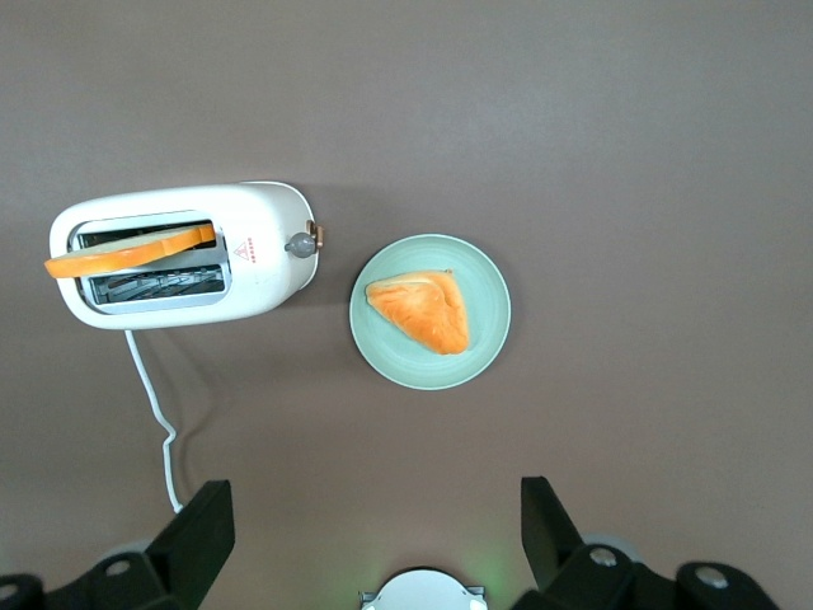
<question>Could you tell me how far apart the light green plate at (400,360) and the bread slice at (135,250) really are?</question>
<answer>approximately 345 mm</answer>
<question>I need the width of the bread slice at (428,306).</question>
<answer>approximately 98 mm</answer>
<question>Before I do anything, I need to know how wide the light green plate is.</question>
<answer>approximately 200 mm</answer>
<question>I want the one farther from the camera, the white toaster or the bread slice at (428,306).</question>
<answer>the bread slice</answer>
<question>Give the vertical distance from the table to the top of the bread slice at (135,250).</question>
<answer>approximately 240 mm</answer>
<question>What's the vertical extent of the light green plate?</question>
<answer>approximately 17 mm</answer>
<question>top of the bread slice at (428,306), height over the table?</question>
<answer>approximately 48 mm</answer>
